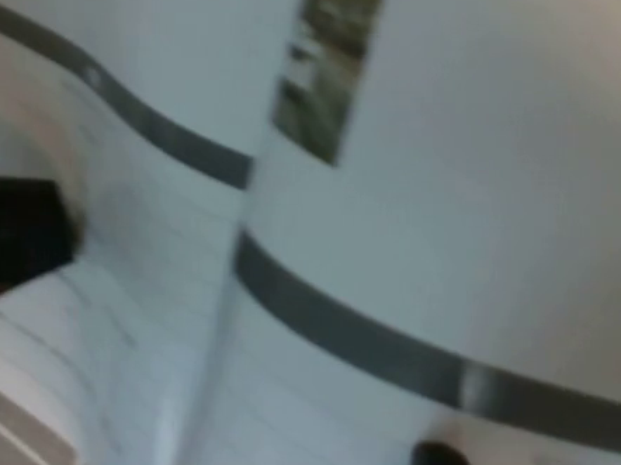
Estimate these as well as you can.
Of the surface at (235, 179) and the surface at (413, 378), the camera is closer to the surface at (413, 378).
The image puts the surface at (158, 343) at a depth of 21 centimeters.
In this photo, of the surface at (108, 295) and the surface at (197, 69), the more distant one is the surface at (108, 295).
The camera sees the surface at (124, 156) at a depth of 21 centimeters.
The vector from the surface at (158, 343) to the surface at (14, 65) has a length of 9 centimeters.
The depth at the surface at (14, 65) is 23 centimeters.
